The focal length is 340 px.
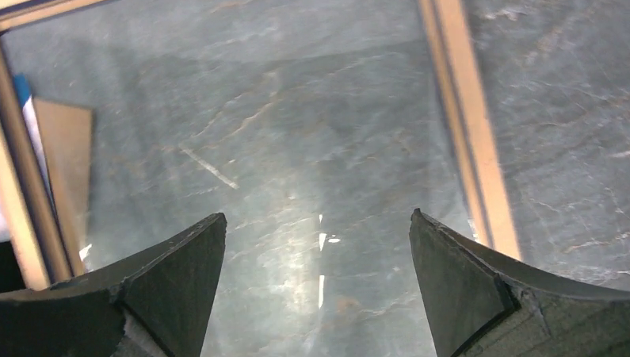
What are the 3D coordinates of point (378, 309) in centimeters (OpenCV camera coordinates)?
(5.2, 10.7, 27.6)

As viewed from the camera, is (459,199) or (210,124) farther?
(210,124)

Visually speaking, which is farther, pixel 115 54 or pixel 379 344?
pixel 115 54

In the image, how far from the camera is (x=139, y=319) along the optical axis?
0.256 feet

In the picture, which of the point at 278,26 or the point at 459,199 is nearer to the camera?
the point at 459,199

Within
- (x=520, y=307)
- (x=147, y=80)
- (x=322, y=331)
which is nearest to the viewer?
(x=520, y=307)

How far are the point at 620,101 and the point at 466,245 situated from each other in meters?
0.199

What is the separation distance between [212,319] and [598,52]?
1.210ft

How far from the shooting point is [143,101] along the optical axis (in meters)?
0.320

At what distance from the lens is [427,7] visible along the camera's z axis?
23.9 centimetres

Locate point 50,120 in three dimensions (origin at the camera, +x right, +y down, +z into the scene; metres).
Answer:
(-0.269, -0.059, 0.351)

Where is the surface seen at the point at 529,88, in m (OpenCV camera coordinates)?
(0.144, -0.061, 0.226)

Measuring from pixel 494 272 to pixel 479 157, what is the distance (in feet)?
0.591

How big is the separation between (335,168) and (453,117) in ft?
0.311

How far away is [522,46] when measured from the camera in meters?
0.225

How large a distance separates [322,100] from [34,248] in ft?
0.880

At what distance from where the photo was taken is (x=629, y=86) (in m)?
0.211

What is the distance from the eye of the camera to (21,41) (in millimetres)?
356

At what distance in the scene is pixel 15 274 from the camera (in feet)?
0.930

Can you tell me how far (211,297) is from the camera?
0.128 meters

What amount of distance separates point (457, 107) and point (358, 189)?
0.093m

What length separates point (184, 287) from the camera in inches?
4.03

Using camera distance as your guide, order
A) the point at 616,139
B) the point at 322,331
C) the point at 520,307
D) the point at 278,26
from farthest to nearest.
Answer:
the point at 322,331, the point at 278,26, the point at 616,139, the point at 520,307
